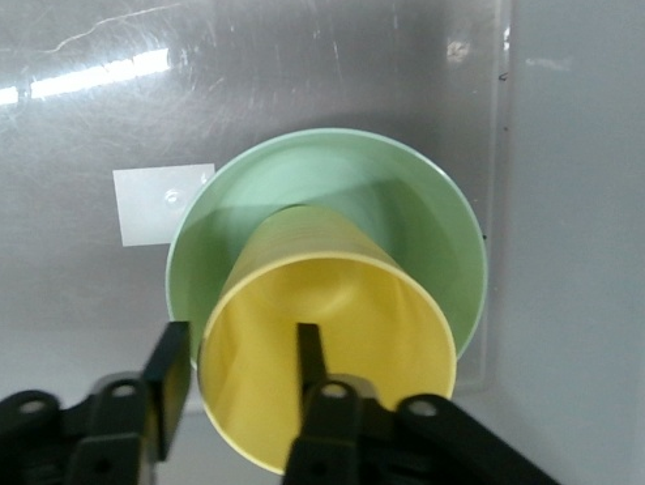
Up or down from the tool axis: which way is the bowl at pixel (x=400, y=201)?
Up

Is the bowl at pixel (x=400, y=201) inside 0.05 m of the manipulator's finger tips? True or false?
False

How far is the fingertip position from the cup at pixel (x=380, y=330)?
0.068 m

